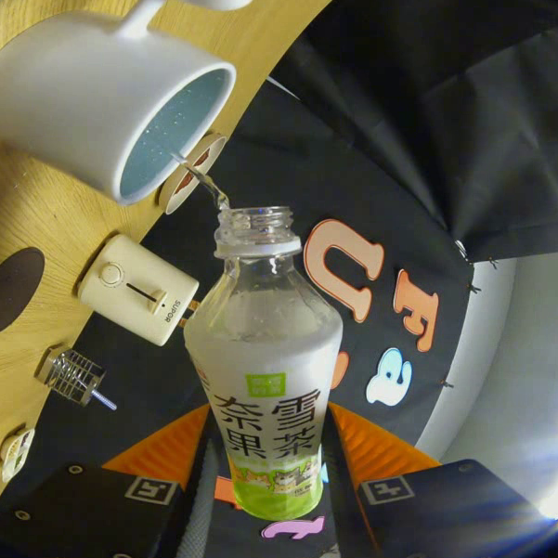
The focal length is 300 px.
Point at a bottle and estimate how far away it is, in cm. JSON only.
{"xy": [263, 330], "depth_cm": 8.9}
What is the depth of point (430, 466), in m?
0.07
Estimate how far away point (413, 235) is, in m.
1.17
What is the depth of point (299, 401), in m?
0.10
